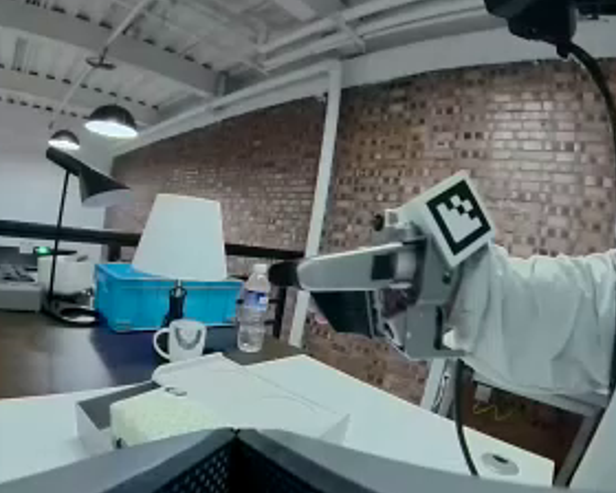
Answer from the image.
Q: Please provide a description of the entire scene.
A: The photo shows an indoor workspace with a brick wall and an exposed white ceiling with hanging lamps. A table holds a white lampshade on a dark stand, a white mug, a clear plastic bottle, a blue container and an open white box. On the right, a mechanical device bearing a black-and-white square marker extends from an arm covered in white fabric.
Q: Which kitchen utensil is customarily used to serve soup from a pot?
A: A ladle.
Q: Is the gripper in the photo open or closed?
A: It cannot be clearly determined.
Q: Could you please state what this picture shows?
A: The picture shows a mechanical device with a square marker reaching over a table of household items in a room with a brick wall.
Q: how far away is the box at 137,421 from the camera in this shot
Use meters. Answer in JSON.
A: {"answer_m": 0.29}
